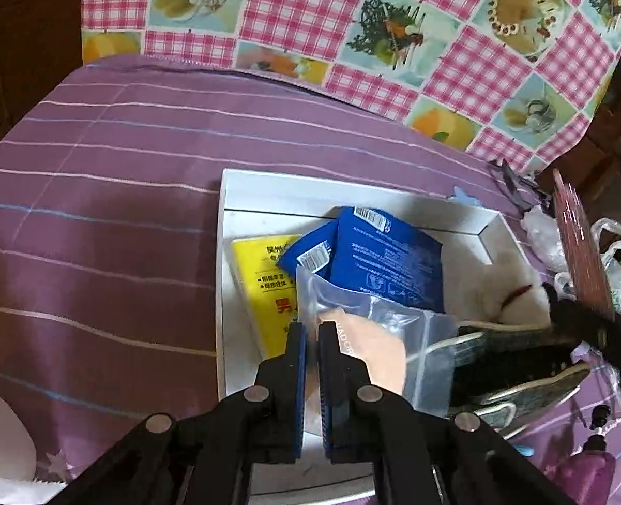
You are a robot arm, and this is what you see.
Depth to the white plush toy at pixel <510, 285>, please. 22.1 centimetres
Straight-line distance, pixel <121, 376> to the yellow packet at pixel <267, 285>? 9.9 centimetres
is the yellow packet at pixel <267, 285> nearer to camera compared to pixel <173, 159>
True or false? True
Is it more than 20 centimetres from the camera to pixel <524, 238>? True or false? True
